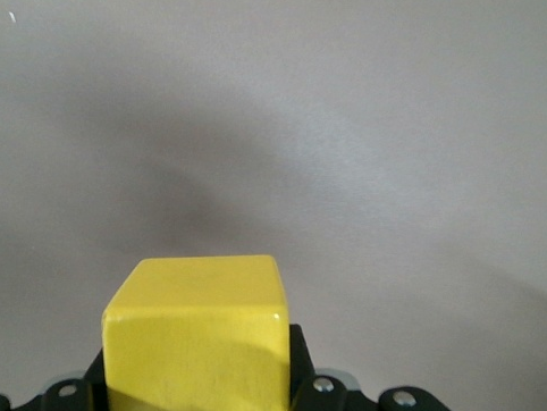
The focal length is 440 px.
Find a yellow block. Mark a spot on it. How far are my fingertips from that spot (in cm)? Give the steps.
Where the fingertips would meet: at (207, 345), depth: about 16.4 cm
Yellow block: at (196, 326), depth: about 11.6 cm
Forward = object depth - fingertip depth = 11.6 - 16.4 = -4.8 cm
Right of the fingertips: about 0.0 cm
Down from the fingertips: about -2.3 cm
Total distance = sqrt(forward^2 + right^2 + down^2) = sqrt((-4.8)^2 + 0.0^2 + (-2.3)^2) = 5.3 cm
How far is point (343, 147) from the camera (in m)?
0.283
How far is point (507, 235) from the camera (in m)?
0.287
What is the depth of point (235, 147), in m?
0.284
